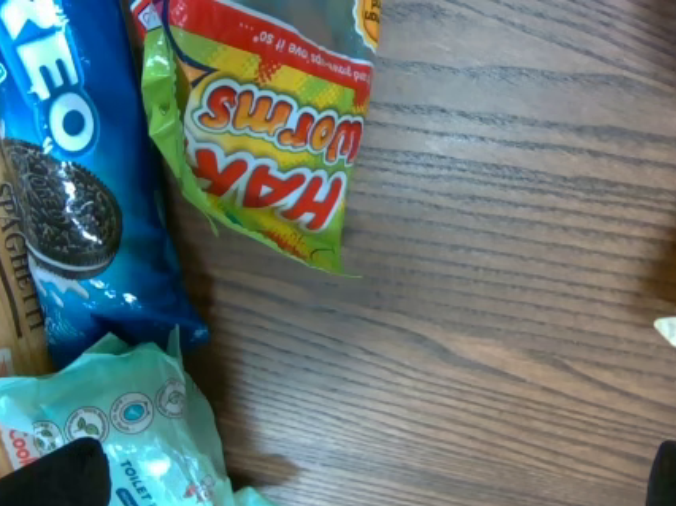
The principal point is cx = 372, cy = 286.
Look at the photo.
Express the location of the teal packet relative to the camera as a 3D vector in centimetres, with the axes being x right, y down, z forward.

(-8.6, 3.9, 17.7)

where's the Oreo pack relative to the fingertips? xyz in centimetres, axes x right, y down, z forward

(-9.5, -10.6, 5.7)

